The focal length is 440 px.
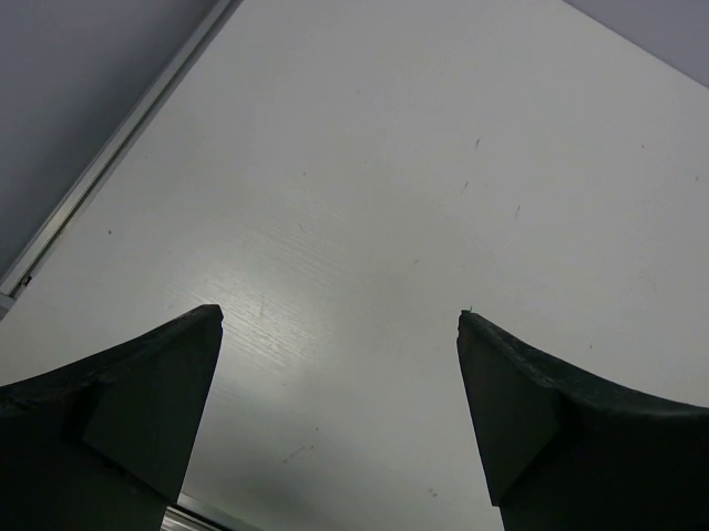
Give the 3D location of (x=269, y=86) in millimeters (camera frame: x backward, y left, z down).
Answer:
(-441, 86, -186)

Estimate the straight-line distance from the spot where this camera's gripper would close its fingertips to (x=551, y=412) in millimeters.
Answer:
84

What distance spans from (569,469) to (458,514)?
0.366 m

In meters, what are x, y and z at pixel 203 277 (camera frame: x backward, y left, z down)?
(-0.384, 0.134, 0.007)

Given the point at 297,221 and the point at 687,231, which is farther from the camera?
the point at 687,231

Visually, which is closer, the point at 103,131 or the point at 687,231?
the point at 103,131

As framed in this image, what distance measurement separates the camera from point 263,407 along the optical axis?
0.369 metres

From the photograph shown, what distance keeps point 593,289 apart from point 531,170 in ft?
0.477

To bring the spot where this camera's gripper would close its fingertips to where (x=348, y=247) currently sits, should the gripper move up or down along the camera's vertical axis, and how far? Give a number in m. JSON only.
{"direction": "up", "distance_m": 0.038}

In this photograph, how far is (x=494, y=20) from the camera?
525 millimetres

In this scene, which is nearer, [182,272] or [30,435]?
[30,435]

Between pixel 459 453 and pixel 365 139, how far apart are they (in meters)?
0.318

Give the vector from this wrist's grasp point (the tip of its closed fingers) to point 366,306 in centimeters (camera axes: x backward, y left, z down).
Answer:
(-25.9, -1.7, 1.8)

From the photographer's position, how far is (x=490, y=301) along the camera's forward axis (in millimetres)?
435

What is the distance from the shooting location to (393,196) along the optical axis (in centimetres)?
44.1

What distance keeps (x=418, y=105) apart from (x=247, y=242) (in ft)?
0.784

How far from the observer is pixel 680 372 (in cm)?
46.2

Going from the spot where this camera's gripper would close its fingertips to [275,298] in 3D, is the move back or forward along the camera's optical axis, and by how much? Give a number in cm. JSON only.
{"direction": "forward", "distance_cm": 24.3}

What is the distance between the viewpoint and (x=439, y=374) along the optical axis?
407 millimetres

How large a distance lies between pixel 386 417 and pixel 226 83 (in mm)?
357

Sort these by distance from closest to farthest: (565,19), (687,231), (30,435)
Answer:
(30,435) → (687,231) → (565,19)

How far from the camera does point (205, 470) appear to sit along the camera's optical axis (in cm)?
34.9

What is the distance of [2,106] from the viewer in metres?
0.317

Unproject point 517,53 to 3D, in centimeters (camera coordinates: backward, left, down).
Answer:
(-51.9, -19.7, -26.0)

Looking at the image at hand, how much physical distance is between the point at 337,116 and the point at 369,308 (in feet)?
0.659

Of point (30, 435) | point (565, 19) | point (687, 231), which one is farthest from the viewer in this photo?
point (565, 19)

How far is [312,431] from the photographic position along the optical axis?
1.223 ft
